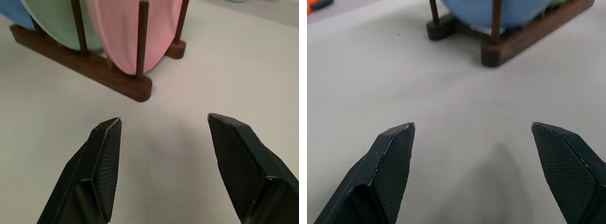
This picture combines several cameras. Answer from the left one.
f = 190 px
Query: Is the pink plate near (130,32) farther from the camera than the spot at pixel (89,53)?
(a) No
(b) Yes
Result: (a)
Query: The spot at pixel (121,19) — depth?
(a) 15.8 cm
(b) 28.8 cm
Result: (a)
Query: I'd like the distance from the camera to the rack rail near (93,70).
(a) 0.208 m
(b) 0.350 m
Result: (a)
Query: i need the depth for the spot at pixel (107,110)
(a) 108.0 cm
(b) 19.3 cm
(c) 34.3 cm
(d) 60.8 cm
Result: (b)
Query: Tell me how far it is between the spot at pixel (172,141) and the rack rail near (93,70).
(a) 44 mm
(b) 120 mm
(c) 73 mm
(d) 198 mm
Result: (b)
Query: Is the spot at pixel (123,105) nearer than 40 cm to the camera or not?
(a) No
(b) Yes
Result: (b)
